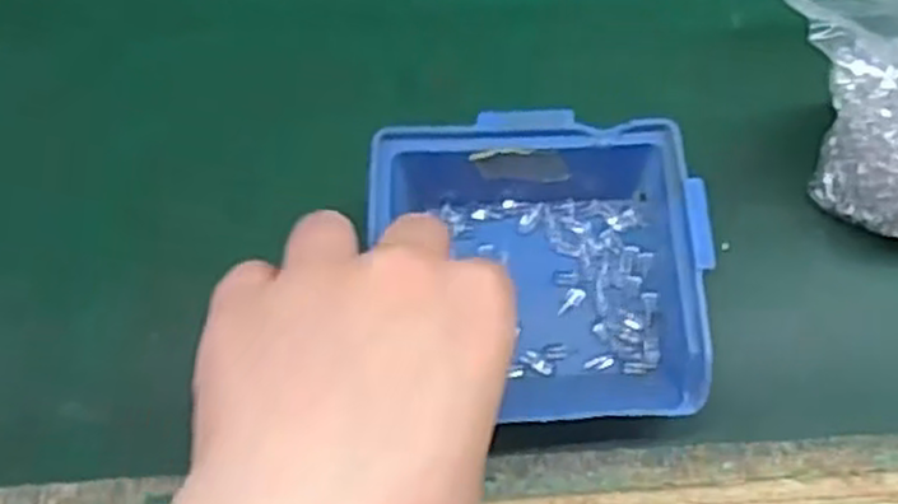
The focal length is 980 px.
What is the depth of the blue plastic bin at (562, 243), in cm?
31.9
